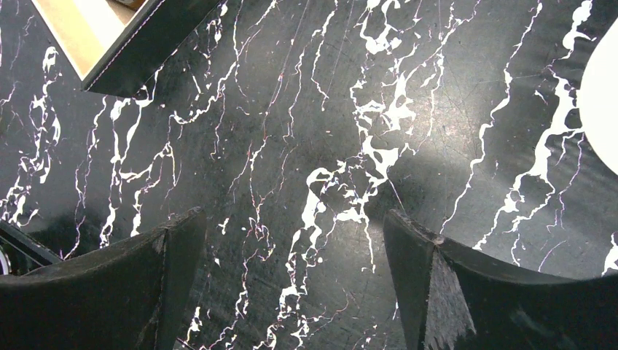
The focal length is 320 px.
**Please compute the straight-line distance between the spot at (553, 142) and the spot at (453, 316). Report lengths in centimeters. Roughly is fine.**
~18 centimeters

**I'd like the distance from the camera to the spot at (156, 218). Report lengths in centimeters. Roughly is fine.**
The spot at (156, 218) sits about 30 centimeters away.

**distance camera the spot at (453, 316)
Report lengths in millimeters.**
Maybe 79 millimeters.

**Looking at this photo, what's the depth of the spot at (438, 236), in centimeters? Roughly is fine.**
Estimated at 11 centimeters.

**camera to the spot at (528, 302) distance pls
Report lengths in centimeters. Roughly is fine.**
5 centimeters, roughly.

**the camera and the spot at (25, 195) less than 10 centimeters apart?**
no

